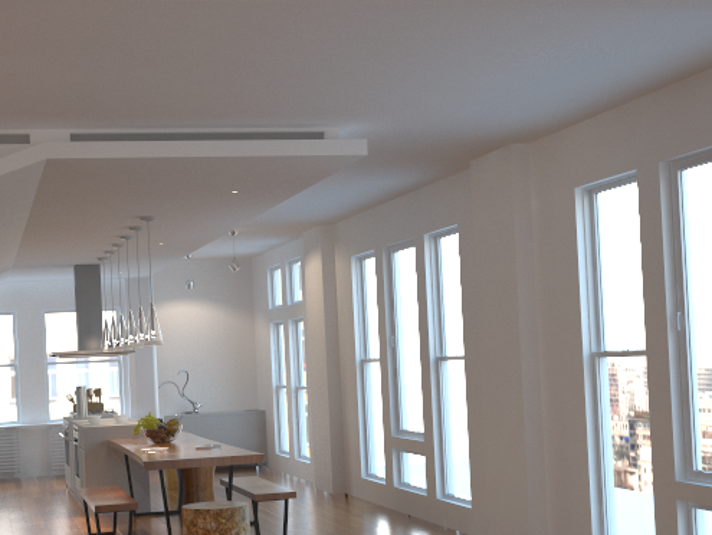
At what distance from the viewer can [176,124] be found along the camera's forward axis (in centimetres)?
702

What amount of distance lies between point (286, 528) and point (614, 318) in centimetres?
333

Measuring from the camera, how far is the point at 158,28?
4996 mm

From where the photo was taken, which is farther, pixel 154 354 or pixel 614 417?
pixel 154 354

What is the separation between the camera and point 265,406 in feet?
53.0

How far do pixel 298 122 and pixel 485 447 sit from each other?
9.67 feet

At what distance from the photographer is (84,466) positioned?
38.4ft

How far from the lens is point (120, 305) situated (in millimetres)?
16673

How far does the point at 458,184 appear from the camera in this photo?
379 inches

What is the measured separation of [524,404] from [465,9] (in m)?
3.82

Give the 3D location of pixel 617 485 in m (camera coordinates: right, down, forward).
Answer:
(1.53, 1.28, 7.53)

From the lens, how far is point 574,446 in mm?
7882

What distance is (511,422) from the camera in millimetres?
8472

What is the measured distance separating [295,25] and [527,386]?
3.88m

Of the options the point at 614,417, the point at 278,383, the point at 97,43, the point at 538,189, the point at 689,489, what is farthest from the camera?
the point at 278,383

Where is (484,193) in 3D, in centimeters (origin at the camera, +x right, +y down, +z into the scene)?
(87, -50, 883)

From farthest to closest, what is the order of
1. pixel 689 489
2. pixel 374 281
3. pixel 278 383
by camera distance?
pixel 278 383 > pixel 374 281 > pixel 689 489

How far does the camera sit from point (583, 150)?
770cm

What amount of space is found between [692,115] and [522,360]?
2278 mm

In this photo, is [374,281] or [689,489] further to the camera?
[374,281]

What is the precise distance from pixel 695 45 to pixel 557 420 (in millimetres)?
2963

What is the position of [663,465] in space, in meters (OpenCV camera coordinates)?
(1.64, 1.06, 6.89)
